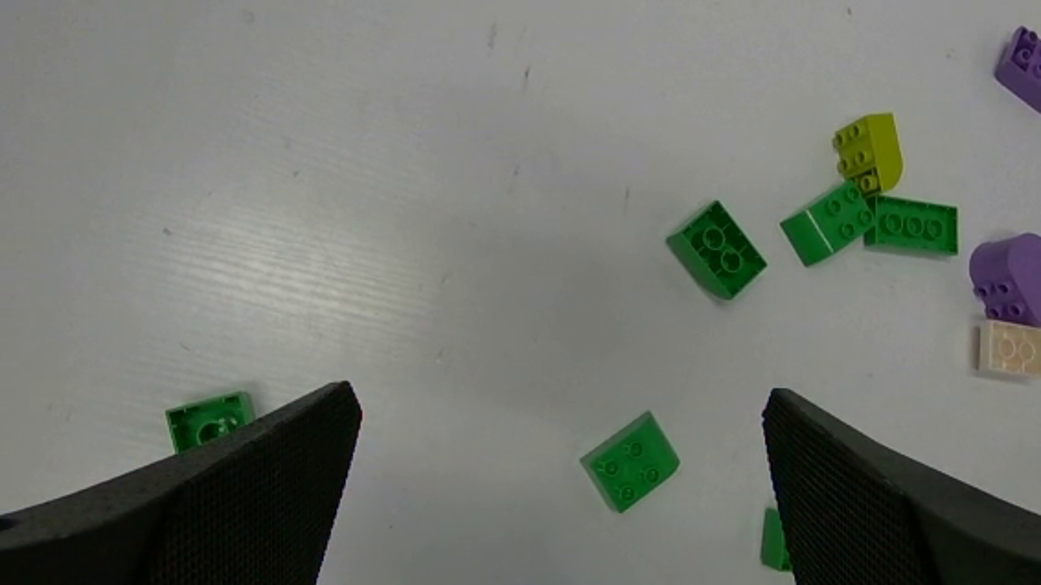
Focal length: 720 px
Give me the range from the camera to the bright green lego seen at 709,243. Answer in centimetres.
40.2 centimetres
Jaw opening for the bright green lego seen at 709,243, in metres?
0.049 metres
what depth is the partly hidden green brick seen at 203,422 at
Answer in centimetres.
31.7 centimetres
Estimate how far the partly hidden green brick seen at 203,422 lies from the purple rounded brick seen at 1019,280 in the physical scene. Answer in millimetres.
462 millimetres
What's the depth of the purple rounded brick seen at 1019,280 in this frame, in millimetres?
443 millimetres
